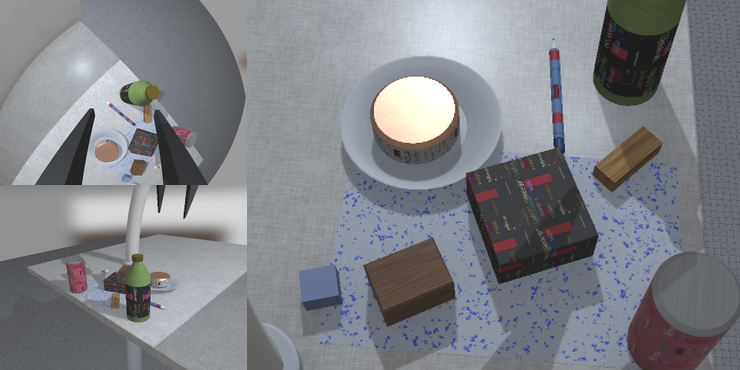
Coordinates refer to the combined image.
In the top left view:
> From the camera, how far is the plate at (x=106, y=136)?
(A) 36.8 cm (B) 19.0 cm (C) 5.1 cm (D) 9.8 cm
A
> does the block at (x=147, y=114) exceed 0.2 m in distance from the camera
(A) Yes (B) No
A
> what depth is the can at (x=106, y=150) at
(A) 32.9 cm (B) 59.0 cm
A
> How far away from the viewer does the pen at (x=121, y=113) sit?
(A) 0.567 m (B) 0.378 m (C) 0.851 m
B
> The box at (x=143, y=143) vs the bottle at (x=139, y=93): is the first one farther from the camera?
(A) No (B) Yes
B
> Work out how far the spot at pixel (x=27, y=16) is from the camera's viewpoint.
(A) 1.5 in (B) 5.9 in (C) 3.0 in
B
